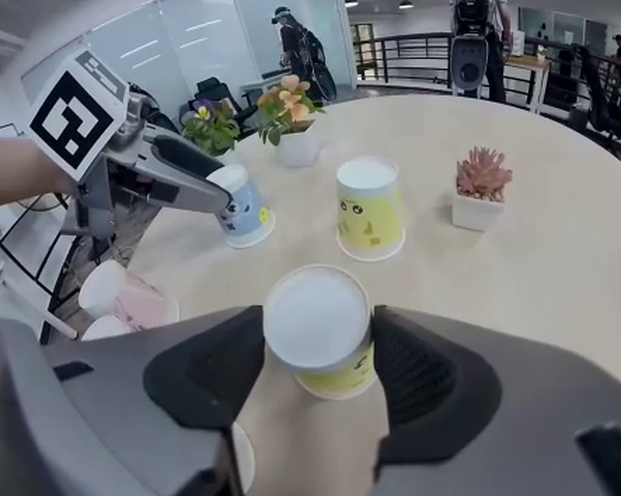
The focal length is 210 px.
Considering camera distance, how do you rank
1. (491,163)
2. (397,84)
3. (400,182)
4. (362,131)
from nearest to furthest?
(491,163)
(400,182)
(362,131)
(397,84)

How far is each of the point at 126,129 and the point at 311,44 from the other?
2600mm

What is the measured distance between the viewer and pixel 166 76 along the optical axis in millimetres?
1968

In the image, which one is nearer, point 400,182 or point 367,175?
point 367,175

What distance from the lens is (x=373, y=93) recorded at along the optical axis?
3.030m

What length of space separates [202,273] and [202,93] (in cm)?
318.6

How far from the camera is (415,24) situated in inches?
96.12

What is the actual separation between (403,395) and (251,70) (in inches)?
147.44

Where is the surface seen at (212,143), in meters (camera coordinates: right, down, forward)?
(-0.161, -0.162, 0.296)

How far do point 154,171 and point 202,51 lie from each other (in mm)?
3483

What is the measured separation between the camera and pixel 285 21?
1.482m

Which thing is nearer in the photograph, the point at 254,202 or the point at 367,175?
the point at 367,175

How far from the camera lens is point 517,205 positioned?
0.195 m

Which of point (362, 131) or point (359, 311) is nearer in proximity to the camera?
point (359, 311)

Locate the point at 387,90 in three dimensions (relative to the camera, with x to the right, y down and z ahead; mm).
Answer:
(1397, -2791, 2995)

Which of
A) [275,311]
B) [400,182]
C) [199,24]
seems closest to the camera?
[275,311]

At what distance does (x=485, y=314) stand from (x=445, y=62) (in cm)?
425.7

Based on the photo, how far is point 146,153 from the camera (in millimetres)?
149

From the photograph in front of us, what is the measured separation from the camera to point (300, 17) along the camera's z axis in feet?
7.249

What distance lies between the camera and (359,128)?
42.7 cm

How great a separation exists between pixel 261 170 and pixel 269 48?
3549 millimetres

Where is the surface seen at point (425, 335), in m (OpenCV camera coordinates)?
(0.038, 0.031, 0.066)

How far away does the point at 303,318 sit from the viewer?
0.100 m
